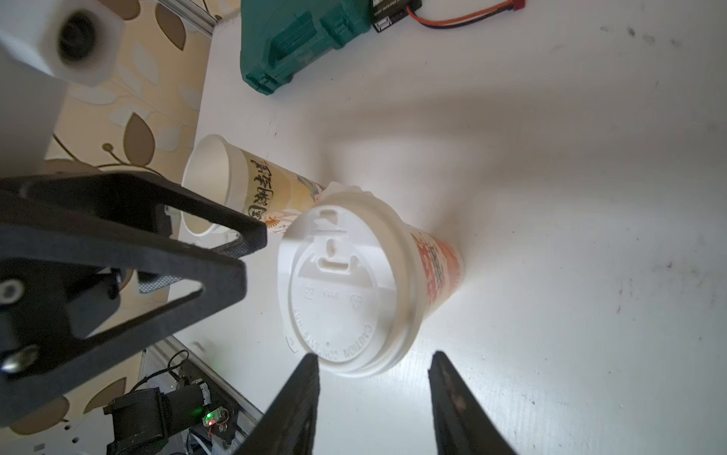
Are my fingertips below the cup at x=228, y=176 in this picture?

yes

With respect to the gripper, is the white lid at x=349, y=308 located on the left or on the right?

left

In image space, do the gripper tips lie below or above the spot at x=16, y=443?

above

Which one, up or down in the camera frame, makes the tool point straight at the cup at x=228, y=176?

up

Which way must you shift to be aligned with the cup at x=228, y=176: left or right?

left

